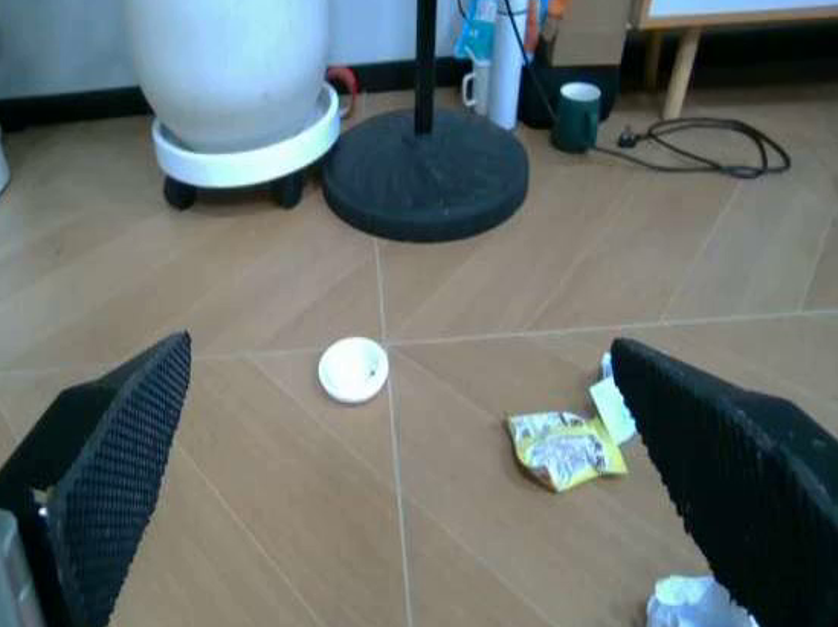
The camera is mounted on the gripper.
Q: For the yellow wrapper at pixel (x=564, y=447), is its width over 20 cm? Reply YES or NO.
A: NO
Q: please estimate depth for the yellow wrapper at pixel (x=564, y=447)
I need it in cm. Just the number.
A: 55.6
